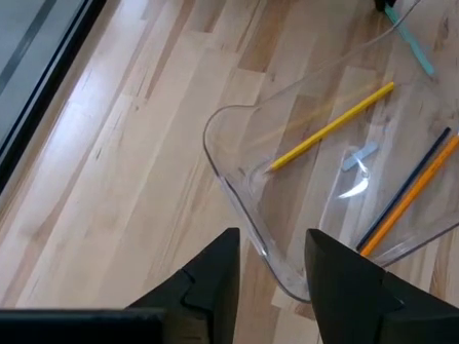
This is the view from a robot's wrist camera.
Query: Looking at a transparency of this image from its reverse side, is the dark thin stick @ (415, 174) to the right or left? Return JSON.
Result: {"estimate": "left"}
Query: Calling sorted(objects, key=lambda o: o.y) on pixel coordinates with y pointing down, which is last, the dark thin stick @ (415, 174) or the yellow pencil @ (387, 87)? Return JSON.
Result: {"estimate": "the dark thin stick"}
Query: Between the dark thin stick @ (415, 174) and the image centre, which has the smaller pixel x-coordinate, the centre or the object? Return JSON.
Result: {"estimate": "the centre"}
